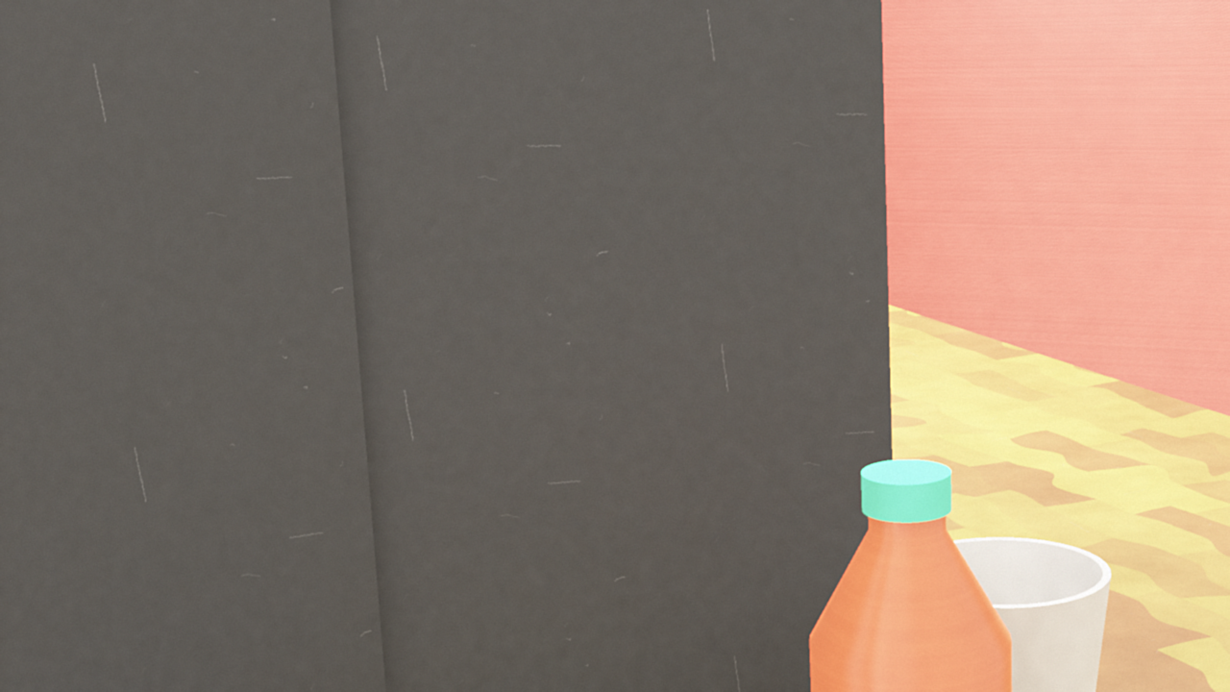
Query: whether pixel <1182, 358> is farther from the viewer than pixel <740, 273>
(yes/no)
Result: yes
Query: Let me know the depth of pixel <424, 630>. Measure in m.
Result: 0.786
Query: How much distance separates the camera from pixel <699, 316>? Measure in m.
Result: 0.807
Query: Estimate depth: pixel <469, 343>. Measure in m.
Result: 0.772
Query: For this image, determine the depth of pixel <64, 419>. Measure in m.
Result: 0.688
